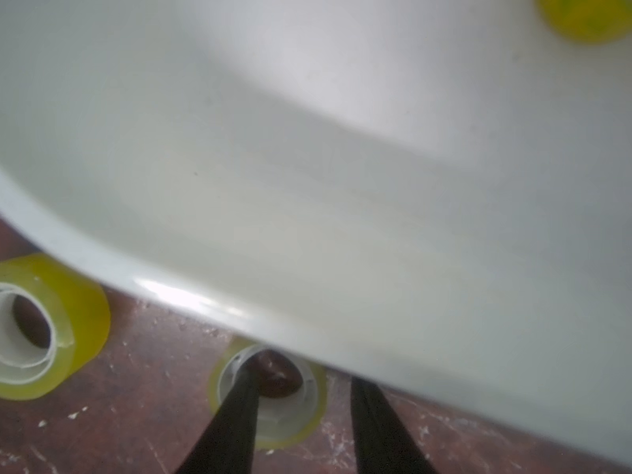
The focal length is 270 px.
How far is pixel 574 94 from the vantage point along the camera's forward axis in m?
0.095

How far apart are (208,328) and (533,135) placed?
0.139 metres

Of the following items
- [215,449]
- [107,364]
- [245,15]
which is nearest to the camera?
[215,449]

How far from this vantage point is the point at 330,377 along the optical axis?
0.374 feet

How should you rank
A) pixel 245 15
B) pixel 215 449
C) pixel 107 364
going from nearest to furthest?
pixel 215 449, pixel 245 15, pixel 107 364

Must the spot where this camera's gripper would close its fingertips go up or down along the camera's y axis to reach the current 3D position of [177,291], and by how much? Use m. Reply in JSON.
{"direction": "up", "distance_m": 0.042}

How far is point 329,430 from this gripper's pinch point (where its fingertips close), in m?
0.038

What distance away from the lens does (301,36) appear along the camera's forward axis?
89mm

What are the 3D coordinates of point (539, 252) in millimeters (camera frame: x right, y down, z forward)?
(81, 5, 101)

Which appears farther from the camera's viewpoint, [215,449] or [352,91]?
[352,91]

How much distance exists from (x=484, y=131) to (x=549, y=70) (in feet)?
0.088

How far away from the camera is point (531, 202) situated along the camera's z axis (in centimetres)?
10.0

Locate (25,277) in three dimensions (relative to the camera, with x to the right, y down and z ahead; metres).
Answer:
(-0.100, 0.013, 0.087)

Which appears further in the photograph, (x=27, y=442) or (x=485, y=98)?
(x=27, y=442)

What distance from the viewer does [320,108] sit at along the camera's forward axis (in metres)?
0.093

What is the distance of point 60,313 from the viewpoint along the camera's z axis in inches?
3.52

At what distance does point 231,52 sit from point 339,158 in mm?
50

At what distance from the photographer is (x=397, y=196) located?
9.8cm

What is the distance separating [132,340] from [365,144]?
4.71 inches

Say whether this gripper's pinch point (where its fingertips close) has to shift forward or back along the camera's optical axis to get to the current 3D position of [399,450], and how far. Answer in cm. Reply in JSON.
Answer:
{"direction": "back", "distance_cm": 3.3}

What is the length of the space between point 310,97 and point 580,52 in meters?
0.091

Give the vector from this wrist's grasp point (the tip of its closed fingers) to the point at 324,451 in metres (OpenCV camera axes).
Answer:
(0.008, 0.039, 0.023)

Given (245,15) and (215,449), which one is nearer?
(215,449)

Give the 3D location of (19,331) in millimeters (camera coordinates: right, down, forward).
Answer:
(-121, 36, 103)

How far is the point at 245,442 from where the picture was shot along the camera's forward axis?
79 mm

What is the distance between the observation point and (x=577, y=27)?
0.287 ft

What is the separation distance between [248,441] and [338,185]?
0.269 ft
